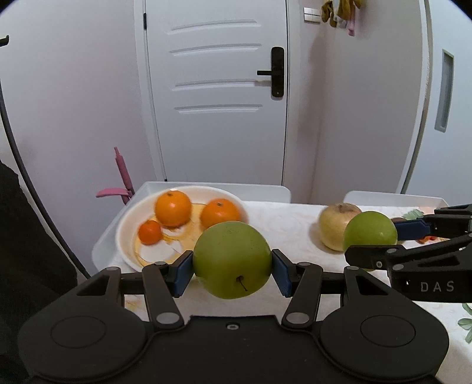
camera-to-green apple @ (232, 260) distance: 12.1 centimetres.
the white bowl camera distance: 34.3 centimetres.
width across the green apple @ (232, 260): 4.8 centimetres.
